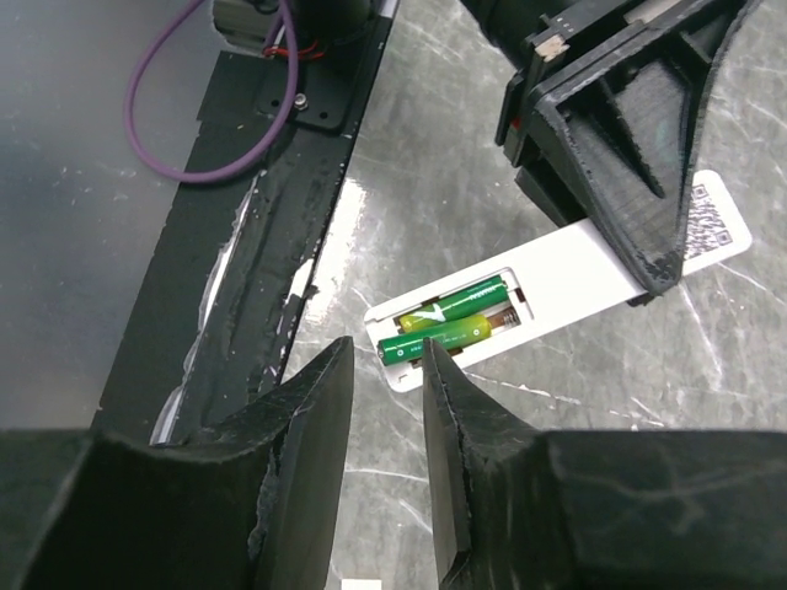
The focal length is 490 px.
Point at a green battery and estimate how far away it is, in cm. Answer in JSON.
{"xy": [487, 294], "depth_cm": 18.5}
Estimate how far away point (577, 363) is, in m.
0.35
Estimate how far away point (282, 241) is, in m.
0.37
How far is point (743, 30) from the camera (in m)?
0.41
